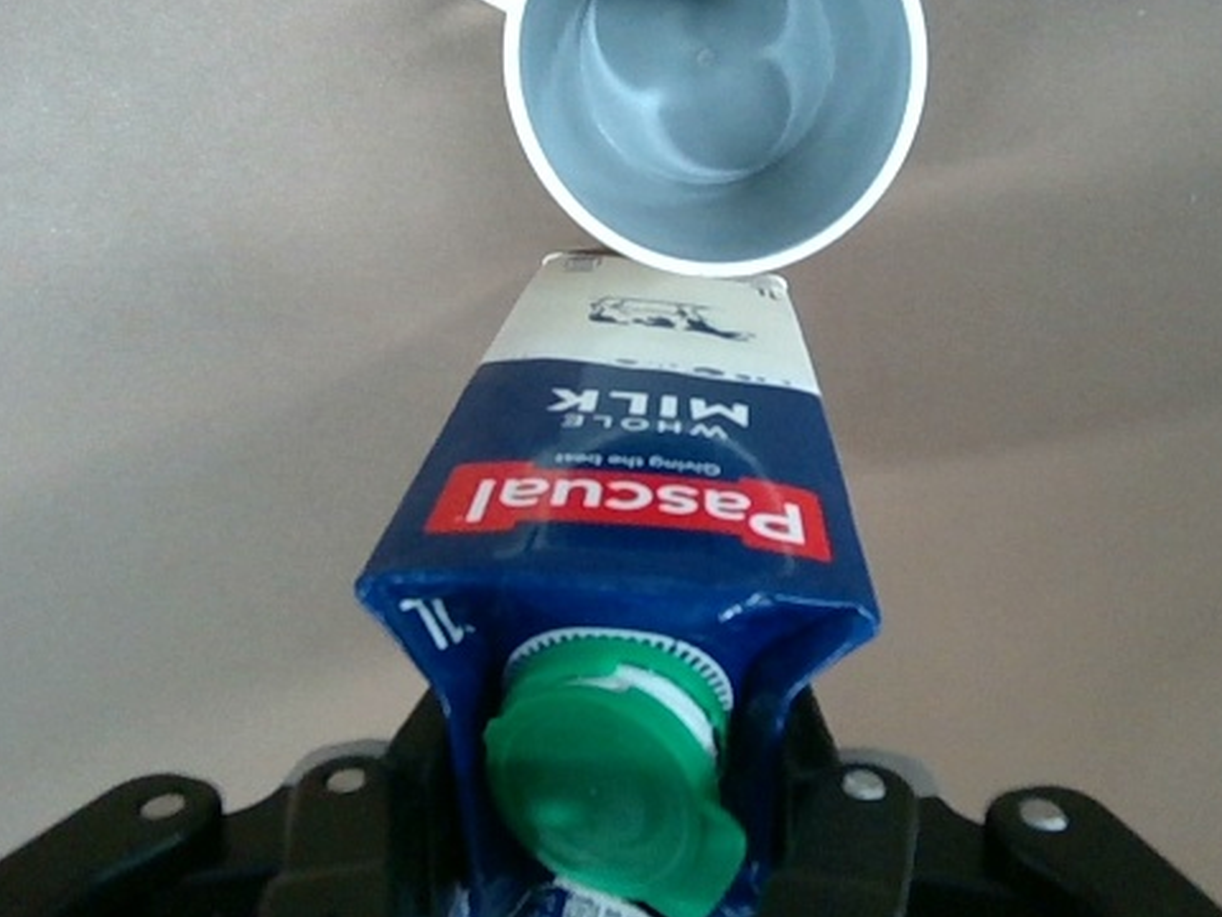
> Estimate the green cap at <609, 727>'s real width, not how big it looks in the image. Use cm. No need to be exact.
About 3 centimetres.
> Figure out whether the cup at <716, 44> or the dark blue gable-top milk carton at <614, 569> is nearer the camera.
The dark blue gable-top milk carton.
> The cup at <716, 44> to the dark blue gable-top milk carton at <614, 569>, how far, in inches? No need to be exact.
About 8 inches.
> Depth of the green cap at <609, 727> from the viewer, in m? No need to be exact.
About 0.12 metres.
